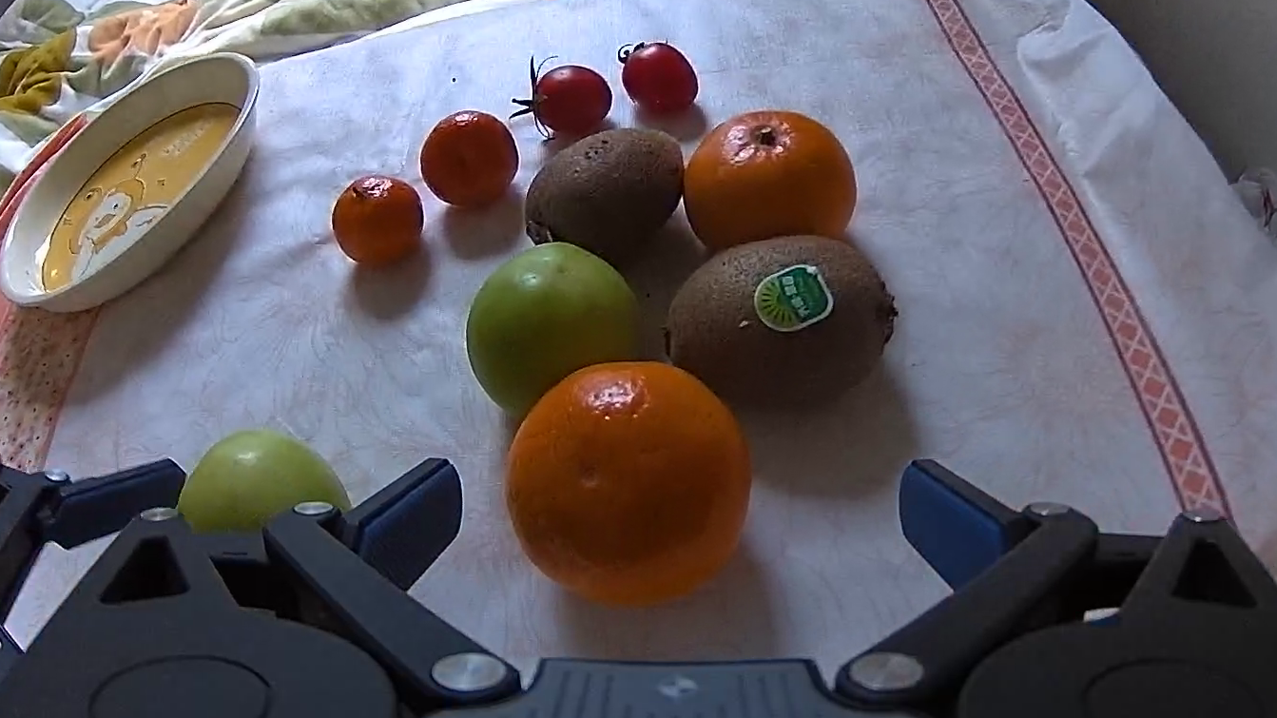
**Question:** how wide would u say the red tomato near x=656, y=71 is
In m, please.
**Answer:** Roughly 0.032 m

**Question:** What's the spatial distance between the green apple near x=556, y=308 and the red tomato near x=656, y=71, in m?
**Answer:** Roughly 0.147 m

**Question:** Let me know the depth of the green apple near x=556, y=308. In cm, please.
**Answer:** Roughly 19.5 cm

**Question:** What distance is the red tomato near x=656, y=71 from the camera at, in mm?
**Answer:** Roughly 299 mm

